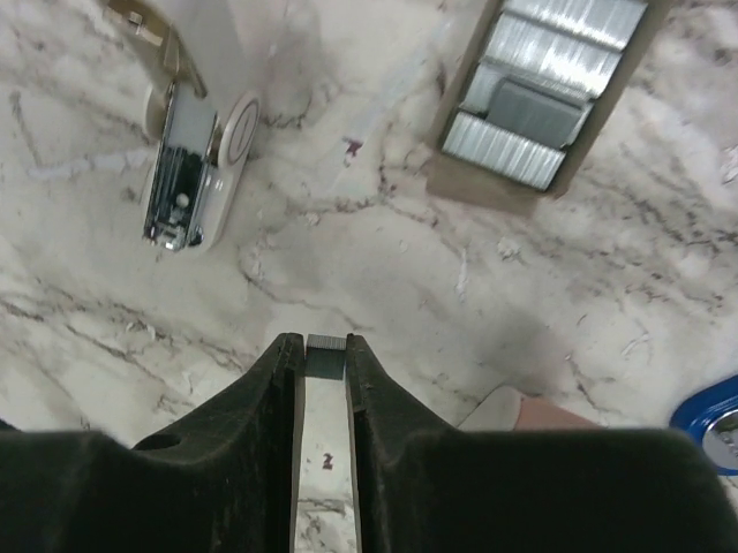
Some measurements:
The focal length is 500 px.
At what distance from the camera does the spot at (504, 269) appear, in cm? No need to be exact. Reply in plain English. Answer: The z-distance from the camera to the spot at (504, 269) is 17 centimetres.
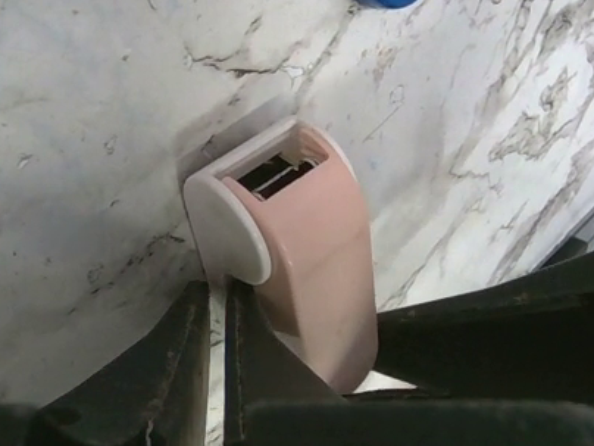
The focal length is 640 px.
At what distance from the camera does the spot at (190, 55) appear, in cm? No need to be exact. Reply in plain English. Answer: The z-distance from the camera to the spot at (190, 55) is 12 centimetres.
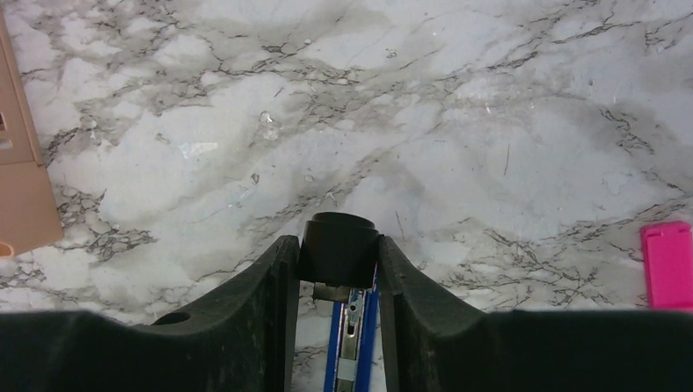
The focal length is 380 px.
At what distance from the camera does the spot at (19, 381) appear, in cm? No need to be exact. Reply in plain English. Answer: The z-distance from the camera to the spot at (19, 381) is 3 centimetres.
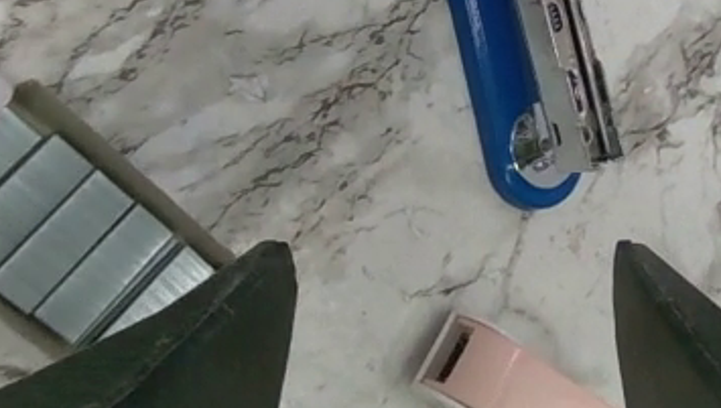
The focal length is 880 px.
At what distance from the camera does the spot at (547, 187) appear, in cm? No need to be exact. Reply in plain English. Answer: The z-distance from the camera to the spot at (547, 187) is 28 centimetres.
